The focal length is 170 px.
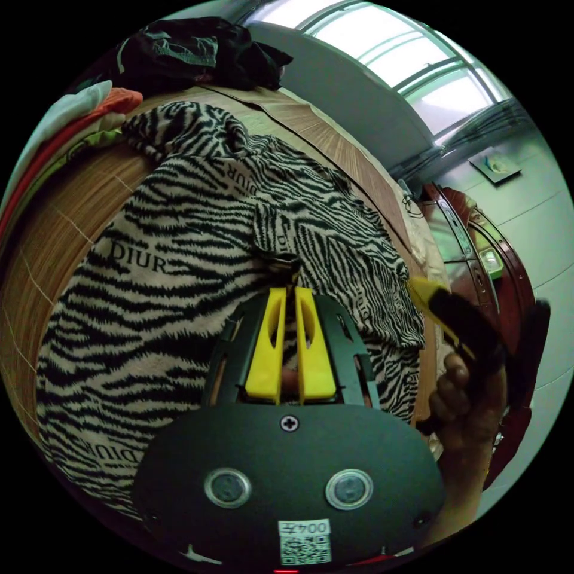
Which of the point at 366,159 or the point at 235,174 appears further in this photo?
the point at 366,159

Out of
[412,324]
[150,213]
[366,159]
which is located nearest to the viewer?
[150,213]

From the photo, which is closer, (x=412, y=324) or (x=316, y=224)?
(x=316, y=224)

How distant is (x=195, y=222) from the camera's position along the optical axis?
0.201m

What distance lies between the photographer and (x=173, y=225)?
0.584ft

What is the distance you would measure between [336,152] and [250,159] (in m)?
0.664

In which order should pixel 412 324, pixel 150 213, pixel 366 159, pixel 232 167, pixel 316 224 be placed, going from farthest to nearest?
pixel 366 159 → pixel 412 324 → pixel 316 224 → pixel 232 167 → pixel 150 213

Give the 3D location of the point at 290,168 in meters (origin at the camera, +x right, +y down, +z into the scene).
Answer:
(0.000, -0.310, 0.358)

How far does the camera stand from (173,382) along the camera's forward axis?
0.140 m

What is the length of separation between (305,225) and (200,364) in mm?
304

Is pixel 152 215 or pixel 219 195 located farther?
pixel 219 195

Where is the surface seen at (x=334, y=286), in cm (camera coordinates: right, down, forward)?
(8.4, -1.3, 31.4)

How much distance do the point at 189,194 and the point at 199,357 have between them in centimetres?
21.3

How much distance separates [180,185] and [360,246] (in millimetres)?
427

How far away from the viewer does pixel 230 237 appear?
228mm

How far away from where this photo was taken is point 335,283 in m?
0.318

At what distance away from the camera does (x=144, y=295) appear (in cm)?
14.8

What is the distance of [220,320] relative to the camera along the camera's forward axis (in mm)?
190

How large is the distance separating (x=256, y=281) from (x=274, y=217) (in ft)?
0.429

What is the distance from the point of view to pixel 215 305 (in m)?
0.192

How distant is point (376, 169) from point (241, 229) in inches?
63.59

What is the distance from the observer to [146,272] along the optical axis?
15.3 centimetres

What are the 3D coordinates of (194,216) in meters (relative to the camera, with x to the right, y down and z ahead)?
(-0.135, -0.107, 0.200)
